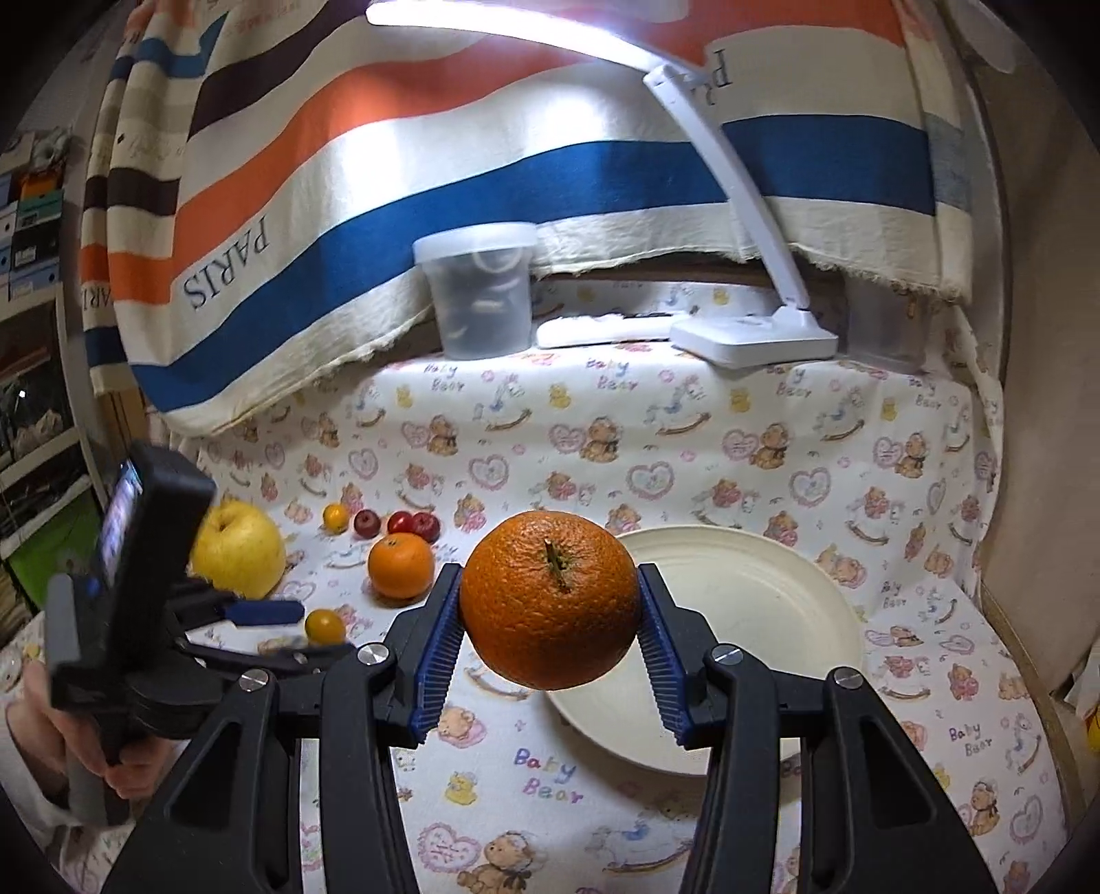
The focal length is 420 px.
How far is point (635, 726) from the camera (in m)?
0.181
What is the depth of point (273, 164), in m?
0.248
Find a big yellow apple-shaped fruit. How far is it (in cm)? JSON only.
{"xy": [238, 551], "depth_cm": 24.7}
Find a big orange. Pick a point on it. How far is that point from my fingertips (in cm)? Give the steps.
Where the fingertips would meet: pixel (553, 580), depth ≈ 12.9 cm
Big orange: pixel (548, 594), depth ≈ 9.2 cm
Ahead = object depth − fingertip depth = 9.2 − 12.9 = -3.7 cm
Right of the fingertips ≈ -0.2 cm
Down from the fingertips ≈ -0.7 cm
Straight-line distance = √(ahead² + right² + down²) = √((-3.7)² + (-0.2)² + (-0.7)²) = 3.8 cm
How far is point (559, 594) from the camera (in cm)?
9.2
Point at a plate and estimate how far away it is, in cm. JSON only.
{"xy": [762, 597], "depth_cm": 25.2}
